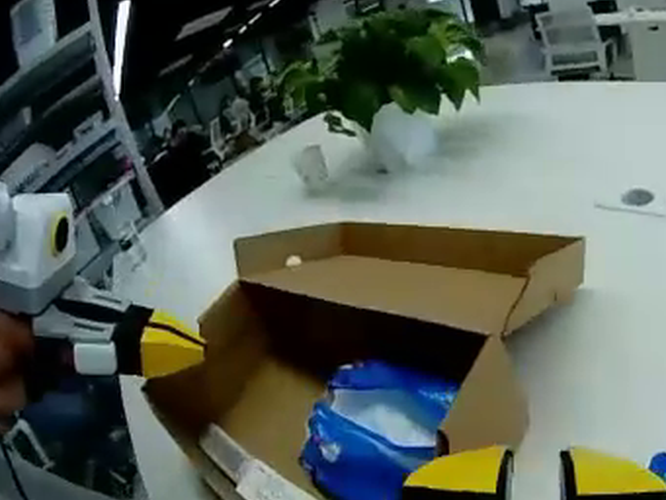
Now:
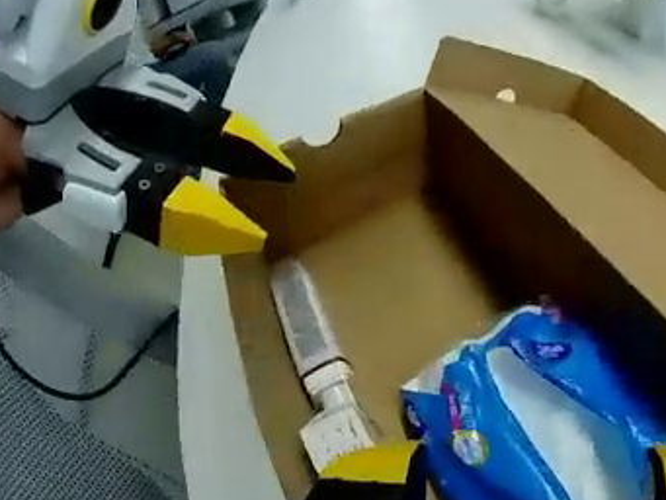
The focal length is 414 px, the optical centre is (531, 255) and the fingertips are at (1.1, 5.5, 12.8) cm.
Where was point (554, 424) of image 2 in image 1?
[372, 411]
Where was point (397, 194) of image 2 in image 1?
[256, 360]
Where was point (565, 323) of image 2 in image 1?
[366, 363]
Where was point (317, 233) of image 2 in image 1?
[216, 407]
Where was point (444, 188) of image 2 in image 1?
[280, 341]
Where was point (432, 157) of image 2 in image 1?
[265, 325]
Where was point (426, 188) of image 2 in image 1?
[271, 350]
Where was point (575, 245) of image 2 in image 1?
[358, 316]
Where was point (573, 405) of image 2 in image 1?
[379, 395]
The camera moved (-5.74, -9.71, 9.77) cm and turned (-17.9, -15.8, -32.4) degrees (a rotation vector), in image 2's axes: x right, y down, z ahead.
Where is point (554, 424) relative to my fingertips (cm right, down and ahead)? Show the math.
In image 1: (372, 411)
Lens distortion: noticeable, but triangulation still works here
With the camera's turn undone = (372, 411) rotated by (17.9, 15.8, 32.4) degrees = (474, 208)
Parallax in y = 208 - 424 = -216 px
Pixels from centre = 208 - 255 = -47 px
Depth = (focal length * move down - pixels from centre * move ahead) / parallax = (414 * (-9.71) - (-47) * 9.77) / (-216) = (-4019.94 - (-459.19)) / (-216) = -3560.75 / (-216) = 16.5 cm
Right of the camera ≈ 1.0 cm
Down from the camera ≈ 7.1 cm
Offset = (right, down, depth) - fingertips = (1.0, 7.1, 16.5) - (1.1, 5.5, 12.8) = (-0.1, 1.6, 3.7) cm
Would the fingertips close on that exact spot? no
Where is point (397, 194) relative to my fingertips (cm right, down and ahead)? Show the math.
In image 1: (256, 360)
Lens distortion: too large to triangulate
Depth ≈ 30.3 cm
Right of the camera ≈ -10.2 cm
Down from the camera ≈ -4.7 cm
Offset = (right, down, depth) - fingertips = (-10.2, -4.7, 30.3) - (1.1, 5.5, 12.8) = (-11.3, -10.2, 17.5) cm
Would the fingertips close on that exact spot? no
